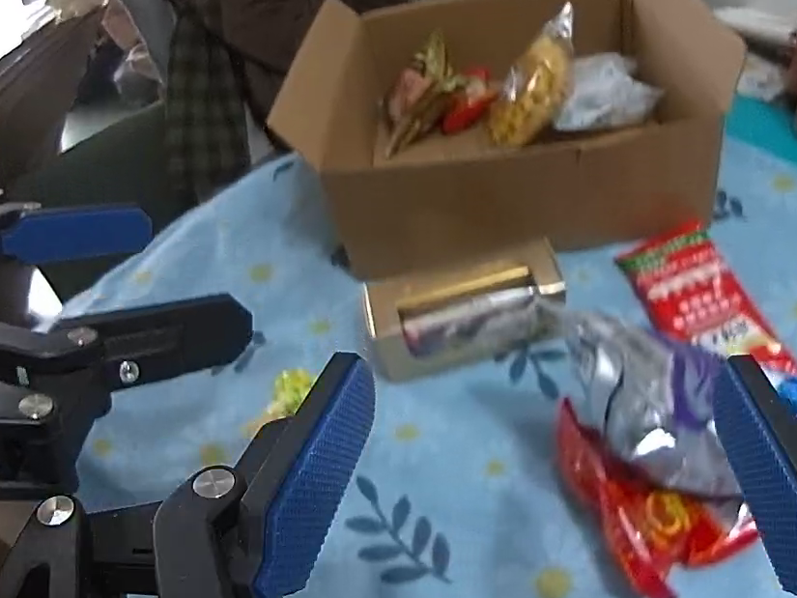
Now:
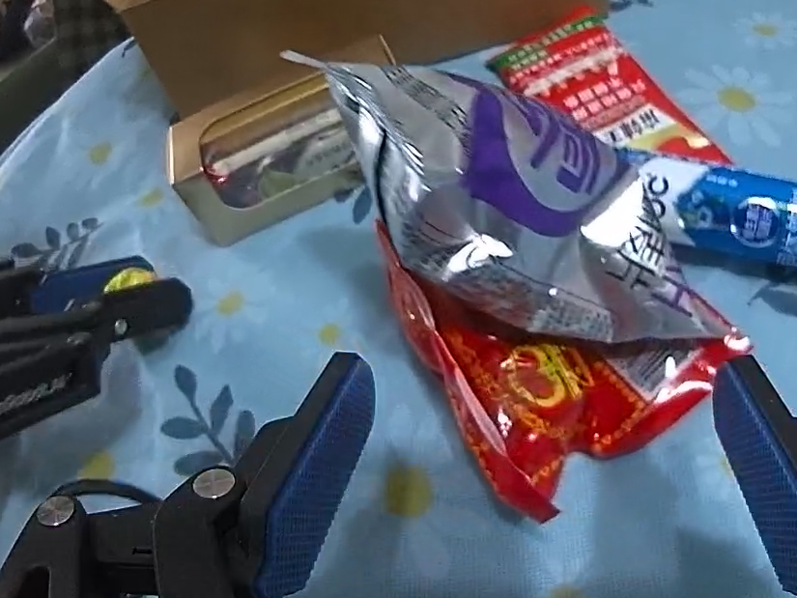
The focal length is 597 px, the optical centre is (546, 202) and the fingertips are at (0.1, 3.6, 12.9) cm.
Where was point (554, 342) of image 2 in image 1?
[677, 492]
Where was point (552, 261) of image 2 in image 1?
[684, 441]
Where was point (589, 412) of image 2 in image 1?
[691, 536]
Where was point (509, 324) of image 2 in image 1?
[654, 480]
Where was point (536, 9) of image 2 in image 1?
[658, 218]
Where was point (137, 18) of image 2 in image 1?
[329, 181]
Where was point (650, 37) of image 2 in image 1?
[743, 249]
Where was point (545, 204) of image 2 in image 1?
[674, 401]
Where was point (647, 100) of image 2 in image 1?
[741, 311]
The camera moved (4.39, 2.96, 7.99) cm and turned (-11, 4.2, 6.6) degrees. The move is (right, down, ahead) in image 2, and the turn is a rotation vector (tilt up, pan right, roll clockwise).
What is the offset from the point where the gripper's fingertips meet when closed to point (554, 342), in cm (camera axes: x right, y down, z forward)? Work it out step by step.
Same point in image 1: (677, 492)
Lens distortion: too large to triangulate
Estimated depth ≈ 15.8 cm
Right of the camera = (x − centre x) × depth / focal length = (554 − 546) × 15.8 / 597 = 0.2 cm
Down from the camera = (y − centre y) × depth / focal length = (342 − 202) × 15.8 / 597 = 3.7 cm
Offset = (right, down, depth) − fingertips = (0.2, 3.7, 15.8) − (0.1, 3.6, 12.9) = (0.1, 0.1, 2.9) cm
Between the fingers? no
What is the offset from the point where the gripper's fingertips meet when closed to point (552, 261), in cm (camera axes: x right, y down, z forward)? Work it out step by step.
Same point in image 1: (684, 441)
Lens distortion: too large to triangulate
Estimated depth ≈ 13.6 cm
Right of the camera = (x − centre x) × depth / focal length = (552 − 546) × 13.6 / 597 = 0.1 cm
Down from the camera = (y − centre y) × depth / focal length = (261 − 202) × 13.6 / 597 = 1.3 cm
Offset = (right, down, depth) − fingertips = (0.1, 1.3, 13.6) − (0.1, 3.6, 12.9) = (0.0, -2.3, 0.7) cm
Between the fingers? no
